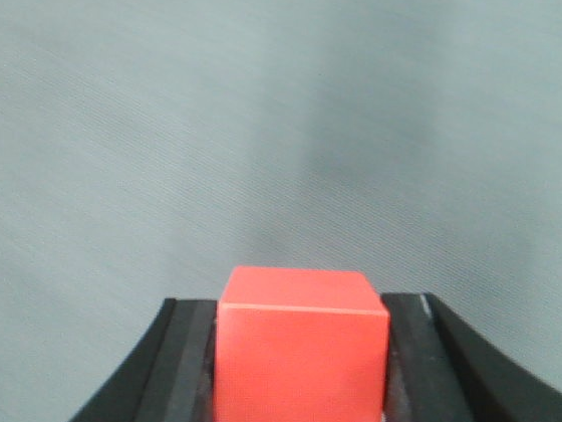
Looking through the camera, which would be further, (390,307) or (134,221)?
(134,221)

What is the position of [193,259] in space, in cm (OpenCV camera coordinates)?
(-4.2, 2.3, 24.0)

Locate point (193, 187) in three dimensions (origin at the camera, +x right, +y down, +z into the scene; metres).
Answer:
(-0.043, -0.012, 0.243)

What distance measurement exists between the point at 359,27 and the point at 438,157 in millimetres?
77

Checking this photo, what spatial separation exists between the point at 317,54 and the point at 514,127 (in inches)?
4.20

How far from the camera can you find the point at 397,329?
99 millimetres

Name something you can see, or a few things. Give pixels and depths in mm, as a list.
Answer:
- block [301, 363]: 102 mm

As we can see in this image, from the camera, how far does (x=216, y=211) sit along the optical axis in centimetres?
24.3

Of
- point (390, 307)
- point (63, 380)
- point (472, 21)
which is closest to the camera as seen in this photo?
point (390, 307)

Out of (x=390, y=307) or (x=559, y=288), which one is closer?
(x=390, y=307)

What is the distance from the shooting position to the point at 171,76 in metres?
0.246

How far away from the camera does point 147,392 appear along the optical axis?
83mm

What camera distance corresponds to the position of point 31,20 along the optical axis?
0.245 m

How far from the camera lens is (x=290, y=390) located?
0.338 feet

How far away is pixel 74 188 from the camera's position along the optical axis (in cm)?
24.0

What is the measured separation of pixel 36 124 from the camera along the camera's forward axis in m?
0.242

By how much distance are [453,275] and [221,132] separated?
0.441ft

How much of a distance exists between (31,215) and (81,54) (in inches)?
3.19
